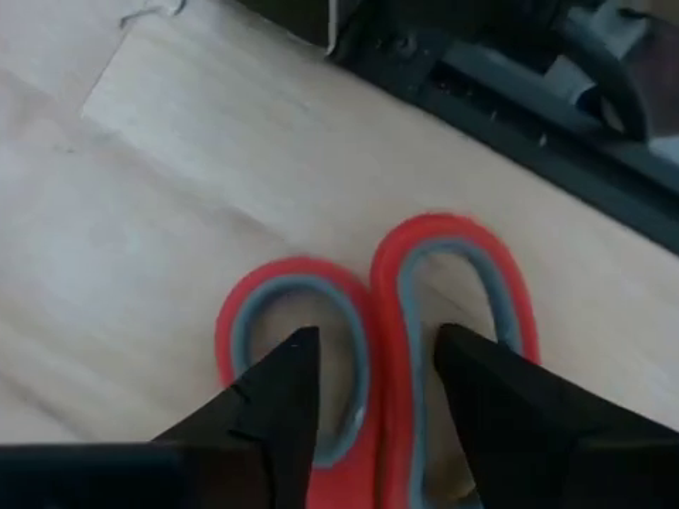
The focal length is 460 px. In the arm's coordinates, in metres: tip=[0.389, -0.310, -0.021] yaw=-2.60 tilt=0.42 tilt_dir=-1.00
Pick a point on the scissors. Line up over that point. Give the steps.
Scissors: at (367, 332)
Spot straight below the gripper: (378, 339)
Error right in the image: about -0.003 m
Error up in the image: about 0.004 m
Image right, in the arm's axes = (cos(yaw), sin(yaw)) = (cos(-2.60), sin(-2.60)) = (-0.857, -0.516)
Image up, in the arm's axes = (-sin(yaw), cos(yaw)) = (0.516, -0.857)
Move = error right * image right + error up * image up = -0.003 * (-0.857, -0.516) + 0.004 * (0.516, -0.857) = (0.005, -0.002) m
New position = tip + move = (0.389, -0.310) + (0.005, -0.002) = (0.394, -0.312) m
Length of the move = sqrt(0.005^2 + (-0.002)^2) = 0.005 m
Lined up before the move (within 0.02 m)? 0.005 < 0.02, so yes
